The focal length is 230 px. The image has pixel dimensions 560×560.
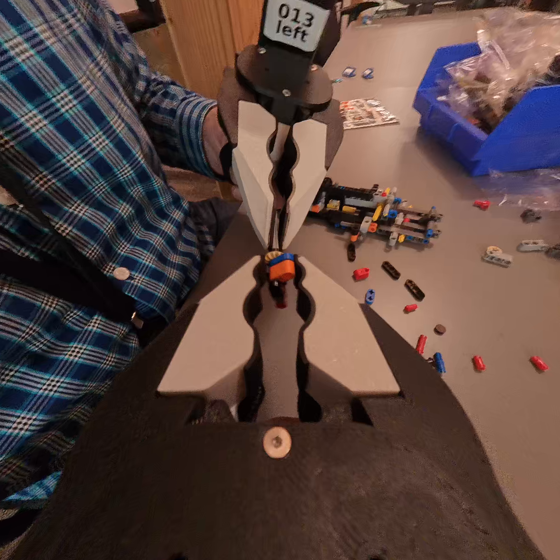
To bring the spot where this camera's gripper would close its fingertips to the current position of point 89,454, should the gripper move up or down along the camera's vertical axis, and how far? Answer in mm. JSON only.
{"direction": "down", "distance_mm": 52}

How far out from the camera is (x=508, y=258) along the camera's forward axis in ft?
0.765

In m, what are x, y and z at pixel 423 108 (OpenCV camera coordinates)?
(0.241, -0.288, 0.394)

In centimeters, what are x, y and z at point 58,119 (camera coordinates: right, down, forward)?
(-14.1, -10.2, 14.9)

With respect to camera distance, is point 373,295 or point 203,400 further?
point 373,295

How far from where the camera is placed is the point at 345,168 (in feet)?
1.227

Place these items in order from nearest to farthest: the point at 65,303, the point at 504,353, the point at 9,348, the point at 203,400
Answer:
the point at 203,400 < the point at 9,348 < the point at 65,303 < the point at 504,353

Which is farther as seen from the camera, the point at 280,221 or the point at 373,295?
the point at 373,295

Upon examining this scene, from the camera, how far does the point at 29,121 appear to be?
0.448 feet

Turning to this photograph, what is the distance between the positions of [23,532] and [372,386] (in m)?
0.635

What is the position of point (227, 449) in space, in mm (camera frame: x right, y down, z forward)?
(-11, 35, 48)

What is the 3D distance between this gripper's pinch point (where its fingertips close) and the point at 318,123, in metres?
0.102

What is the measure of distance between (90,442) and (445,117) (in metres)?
0.495

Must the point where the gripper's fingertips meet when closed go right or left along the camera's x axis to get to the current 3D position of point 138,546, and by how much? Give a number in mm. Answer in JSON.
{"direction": "left", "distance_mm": 23}

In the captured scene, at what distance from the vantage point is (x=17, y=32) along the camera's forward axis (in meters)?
0.131

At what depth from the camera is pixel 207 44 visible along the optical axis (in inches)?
20.71

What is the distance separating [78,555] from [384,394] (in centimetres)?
6.6

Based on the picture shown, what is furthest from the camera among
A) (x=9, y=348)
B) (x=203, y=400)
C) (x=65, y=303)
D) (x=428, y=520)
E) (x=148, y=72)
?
(x=148, y=72)

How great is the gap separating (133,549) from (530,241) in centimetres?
35.9

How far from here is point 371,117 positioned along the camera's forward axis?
48.0 centimetres

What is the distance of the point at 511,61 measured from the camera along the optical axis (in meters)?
0.304

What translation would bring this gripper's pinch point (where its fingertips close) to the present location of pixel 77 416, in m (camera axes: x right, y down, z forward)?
(-0.144, 0.112, 0.014)

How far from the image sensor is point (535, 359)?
0.178m

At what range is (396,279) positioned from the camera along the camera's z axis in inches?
9.40

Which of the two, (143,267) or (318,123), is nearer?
(318,123)

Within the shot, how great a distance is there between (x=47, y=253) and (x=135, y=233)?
71 mm

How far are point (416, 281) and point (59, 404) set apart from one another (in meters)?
0.299
